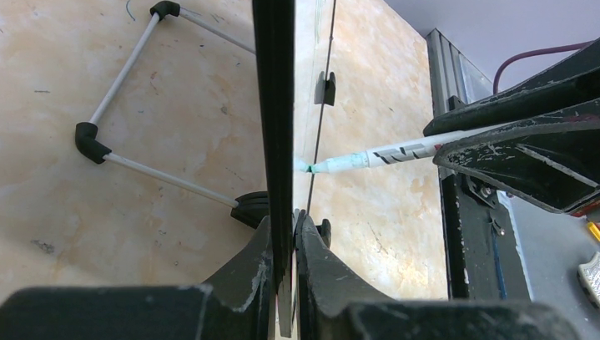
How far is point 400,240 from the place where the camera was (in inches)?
13.28

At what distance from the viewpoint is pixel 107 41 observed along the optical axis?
24.1 cm

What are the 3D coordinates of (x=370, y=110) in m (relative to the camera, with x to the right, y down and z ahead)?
(0.080, -0.067, 0.416)

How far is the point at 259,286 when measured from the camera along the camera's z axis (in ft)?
0.275

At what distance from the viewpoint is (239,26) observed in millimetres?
340

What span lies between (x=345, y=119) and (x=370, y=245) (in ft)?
0.445

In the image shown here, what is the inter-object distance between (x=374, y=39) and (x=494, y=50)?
36.4 cm

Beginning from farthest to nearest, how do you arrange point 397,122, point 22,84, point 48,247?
point 397,122 → point 22,84 → point 48,247

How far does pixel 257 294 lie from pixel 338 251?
8.25 inches

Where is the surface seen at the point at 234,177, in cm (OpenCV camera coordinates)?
(-4.6, 0.5, 25.3)

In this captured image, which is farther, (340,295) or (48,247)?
(48,247)

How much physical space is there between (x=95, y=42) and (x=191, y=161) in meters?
0.103

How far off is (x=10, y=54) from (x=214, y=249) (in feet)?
0.528

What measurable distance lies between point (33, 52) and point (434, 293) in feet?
1.172

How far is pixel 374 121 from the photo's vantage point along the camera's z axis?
0.410 m

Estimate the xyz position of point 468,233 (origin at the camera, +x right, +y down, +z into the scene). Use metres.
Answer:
(0.189, 0.072, 0.410)

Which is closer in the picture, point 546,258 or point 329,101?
point 329,101

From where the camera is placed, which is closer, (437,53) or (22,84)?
(22,84)

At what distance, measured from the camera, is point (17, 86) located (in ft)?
0.626

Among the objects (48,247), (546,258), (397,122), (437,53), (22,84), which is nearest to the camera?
(48,247)

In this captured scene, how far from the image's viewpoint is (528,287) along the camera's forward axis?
43.6cm

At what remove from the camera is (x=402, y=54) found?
0.561m

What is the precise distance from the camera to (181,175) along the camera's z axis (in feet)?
0.746
